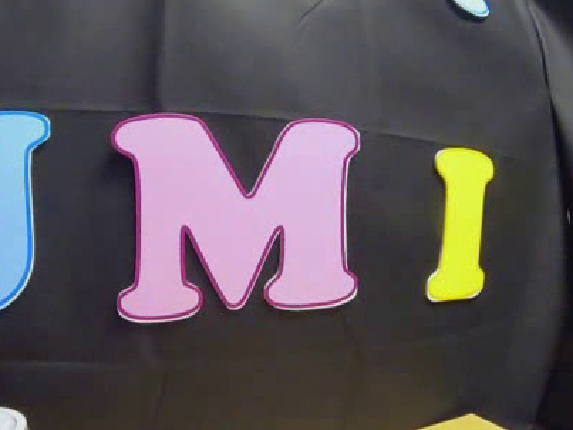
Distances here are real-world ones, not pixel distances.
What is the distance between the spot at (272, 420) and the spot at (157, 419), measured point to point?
Best guess: 188 mm.

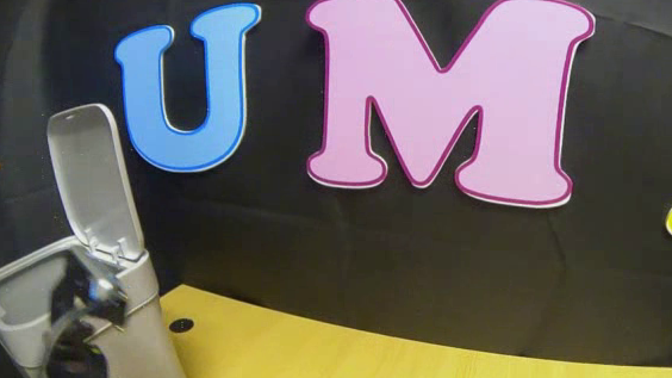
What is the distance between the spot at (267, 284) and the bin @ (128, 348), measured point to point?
Best guess: 349 mm.

